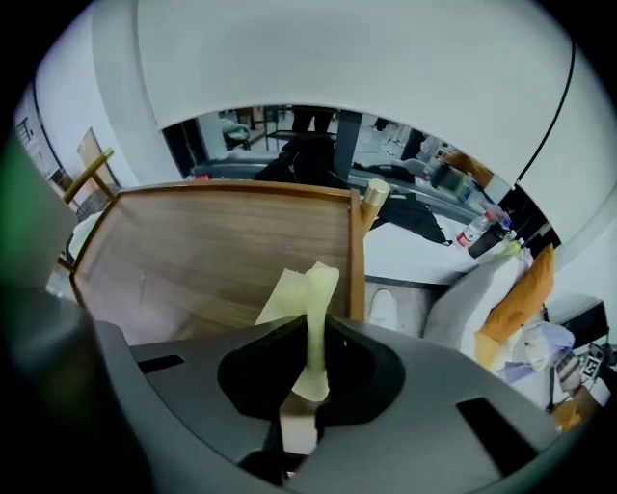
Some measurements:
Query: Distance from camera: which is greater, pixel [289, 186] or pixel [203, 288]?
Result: Pixel [289, 186].
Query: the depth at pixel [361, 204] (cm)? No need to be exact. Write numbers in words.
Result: Seventeen centimetres.
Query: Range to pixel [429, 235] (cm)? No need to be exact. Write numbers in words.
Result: Fifty-five centimetres.
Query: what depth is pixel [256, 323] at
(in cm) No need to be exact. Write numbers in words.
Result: Eleven centimetres.
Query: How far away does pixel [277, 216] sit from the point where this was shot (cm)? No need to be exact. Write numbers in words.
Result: Seventeen centimetres.
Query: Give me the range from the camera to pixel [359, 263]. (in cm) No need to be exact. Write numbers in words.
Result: Thirteen centimetres.
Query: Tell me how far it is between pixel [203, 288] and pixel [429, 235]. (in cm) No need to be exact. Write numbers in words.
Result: Seventy-six centimetres.
